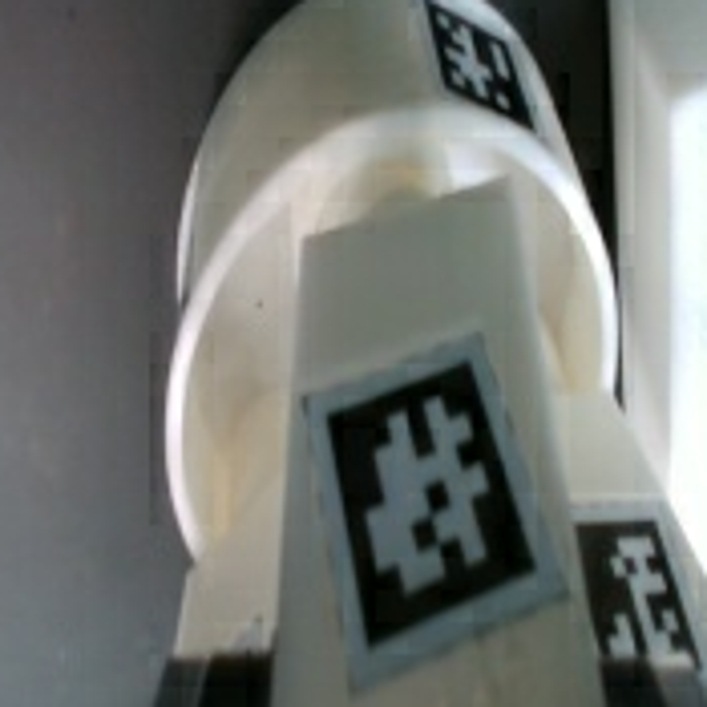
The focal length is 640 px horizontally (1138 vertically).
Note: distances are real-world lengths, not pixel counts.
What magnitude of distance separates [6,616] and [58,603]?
1.5 centimetres

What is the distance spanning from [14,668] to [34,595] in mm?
24

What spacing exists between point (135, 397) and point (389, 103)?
10.3 cm

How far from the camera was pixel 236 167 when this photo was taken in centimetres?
10.2

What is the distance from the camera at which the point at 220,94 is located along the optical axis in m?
0.139

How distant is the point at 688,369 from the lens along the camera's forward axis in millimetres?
143

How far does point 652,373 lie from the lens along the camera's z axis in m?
0.154

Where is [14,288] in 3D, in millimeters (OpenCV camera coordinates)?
(-79, -8, 153)

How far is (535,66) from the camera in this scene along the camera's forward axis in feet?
0.441

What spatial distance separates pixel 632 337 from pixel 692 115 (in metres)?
0.056

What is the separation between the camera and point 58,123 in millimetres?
137

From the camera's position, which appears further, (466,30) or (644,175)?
(644,175)

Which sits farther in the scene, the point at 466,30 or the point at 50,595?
the point at 50,595

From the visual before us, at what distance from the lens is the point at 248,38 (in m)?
0.134

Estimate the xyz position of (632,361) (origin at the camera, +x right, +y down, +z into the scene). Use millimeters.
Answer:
(75, 1, 169)

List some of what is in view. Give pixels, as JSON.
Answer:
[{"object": "seat", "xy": [268, 216]}, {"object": "held leg", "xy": [430, 478]}]

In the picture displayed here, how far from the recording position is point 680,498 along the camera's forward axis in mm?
163

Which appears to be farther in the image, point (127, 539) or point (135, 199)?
point (127, 539)
